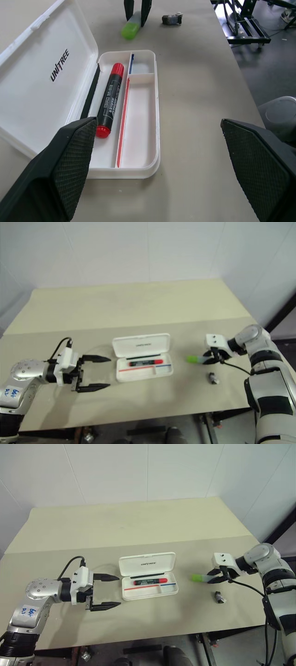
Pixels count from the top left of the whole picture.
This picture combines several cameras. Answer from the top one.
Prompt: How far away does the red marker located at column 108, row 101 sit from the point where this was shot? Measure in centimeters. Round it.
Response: roughly 18cm

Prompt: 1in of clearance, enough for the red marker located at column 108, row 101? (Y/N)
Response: Y

